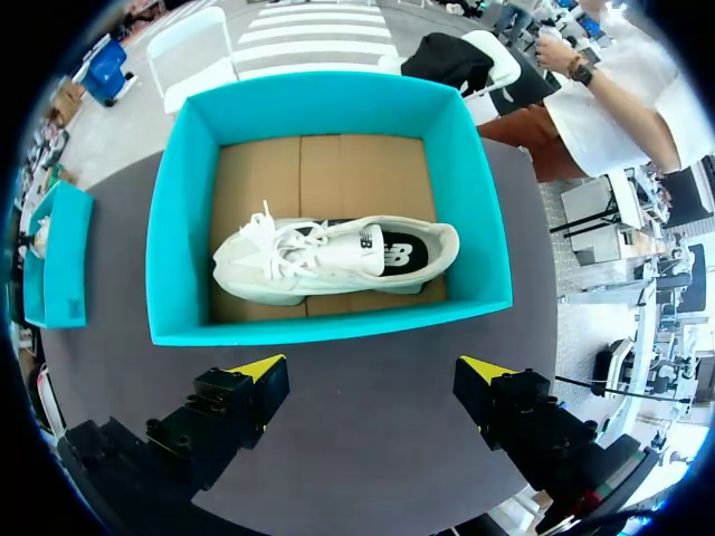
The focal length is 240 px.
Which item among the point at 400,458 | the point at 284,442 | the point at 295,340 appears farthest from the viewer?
the point at 400,458

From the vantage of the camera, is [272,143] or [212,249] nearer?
[212,249]

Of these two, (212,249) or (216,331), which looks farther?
(212,249)

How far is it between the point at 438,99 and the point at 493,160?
219mm

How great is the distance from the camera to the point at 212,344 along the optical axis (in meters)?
0.158

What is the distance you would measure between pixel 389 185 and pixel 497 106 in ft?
3.750

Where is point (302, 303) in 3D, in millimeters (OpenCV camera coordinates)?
(-96, 38, 307)

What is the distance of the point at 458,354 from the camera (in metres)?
0.352

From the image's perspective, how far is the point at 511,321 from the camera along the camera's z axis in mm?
381

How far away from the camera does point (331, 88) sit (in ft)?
0.756

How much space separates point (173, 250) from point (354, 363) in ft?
0.913

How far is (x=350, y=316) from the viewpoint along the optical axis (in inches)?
10.86

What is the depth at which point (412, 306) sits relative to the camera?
314mm

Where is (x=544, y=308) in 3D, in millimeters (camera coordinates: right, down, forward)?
(369, 73, 405)

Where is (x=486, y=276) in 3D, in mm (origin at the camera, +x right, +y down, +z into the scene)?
(135, 2, 257)

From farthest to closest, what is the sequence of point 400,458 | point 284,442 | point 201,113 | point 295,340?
1. point 400,458
2. point 284,442
3. point 201,113
4. point 295,340

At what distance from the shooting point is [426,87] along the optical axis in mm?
237

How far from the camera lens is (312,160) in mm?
324

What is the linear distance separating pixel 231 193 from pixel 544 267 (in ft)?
1.997

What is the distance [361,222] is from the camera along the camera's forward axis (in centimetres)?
22.9

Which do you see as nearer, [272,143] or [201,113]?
[201,113]

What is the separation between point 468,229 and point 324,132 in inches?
10.56

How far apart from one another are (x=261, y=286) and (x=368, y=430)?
270 millimetres
